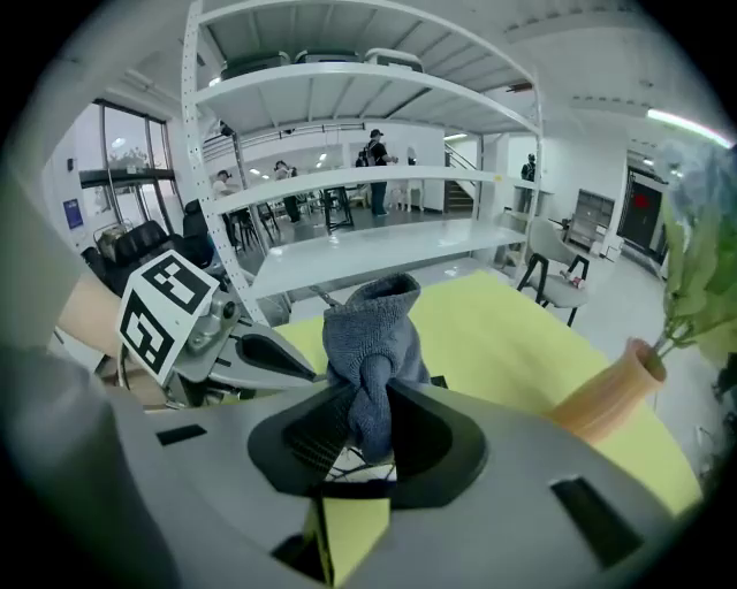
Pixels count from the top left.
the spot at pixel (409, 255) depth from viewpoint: 0.84 m
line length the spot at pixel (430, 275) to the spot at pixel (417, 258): 0.73 m
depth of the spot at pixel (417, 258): 0.86 m
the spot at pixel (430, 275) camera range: 1.52 m
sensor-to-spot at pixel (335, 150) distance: 4.54 m
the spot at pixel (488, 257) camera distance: 1.72 m
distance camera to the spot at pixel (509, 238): 1.05 m
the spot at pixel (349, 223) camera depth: 3.05 m
